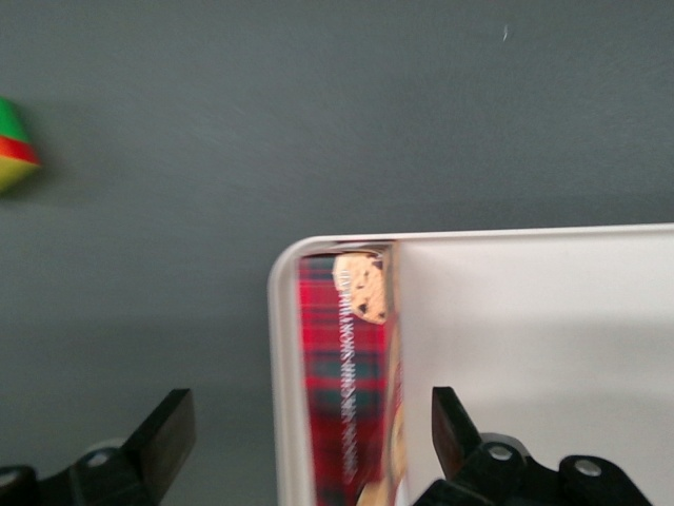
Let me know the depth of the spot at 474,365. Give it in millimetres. 243 mm
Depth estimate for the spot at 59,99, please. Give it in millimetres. 269 mm
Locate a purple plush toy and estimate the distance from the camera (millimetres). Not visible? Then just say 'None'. None
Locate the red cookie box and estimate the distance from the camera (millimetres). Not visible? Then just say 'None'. 352,381, 168 mm
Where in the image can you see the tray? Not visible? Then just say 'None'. 526,316
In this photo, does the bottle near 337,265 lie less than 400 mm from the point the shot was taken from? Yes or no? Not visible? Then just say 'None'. None
